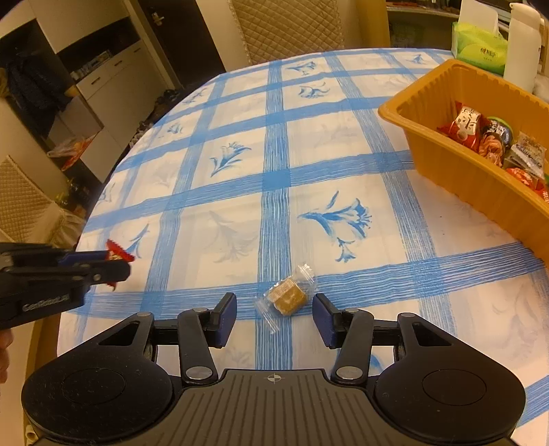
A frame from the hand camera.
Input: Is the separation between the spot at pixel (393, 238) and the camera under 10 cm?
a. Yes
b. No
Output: b. No
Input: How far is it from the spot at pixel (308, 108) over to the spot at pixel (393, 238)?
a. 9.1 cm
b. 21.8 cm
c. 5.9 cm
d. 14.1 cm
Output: b. 21.8 cm
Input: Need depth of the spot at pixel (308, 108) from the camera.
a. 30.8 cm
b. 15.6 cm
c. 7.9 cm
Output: a. 30.8 cm
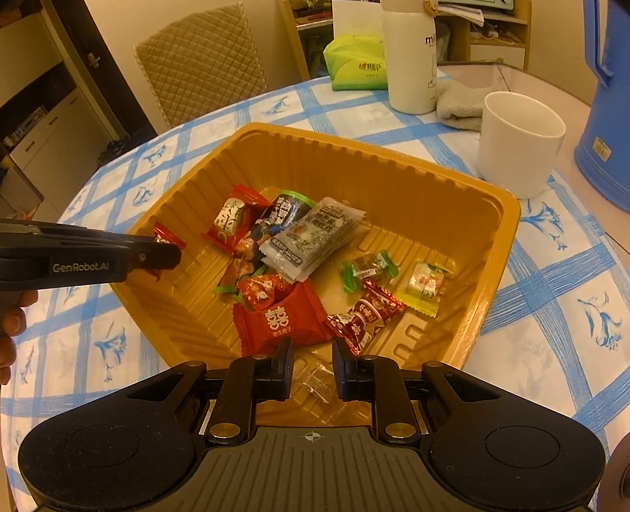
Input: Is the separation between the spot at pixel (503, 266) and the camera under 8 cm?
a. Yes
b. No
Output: b. No
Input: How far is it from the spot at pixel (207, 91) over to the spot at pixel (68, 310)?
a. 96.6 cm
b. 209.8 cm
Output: a. 96.6 cm
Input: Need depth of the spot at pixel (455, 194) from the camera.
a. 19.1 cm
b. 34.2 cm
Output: a. 19.1 cm
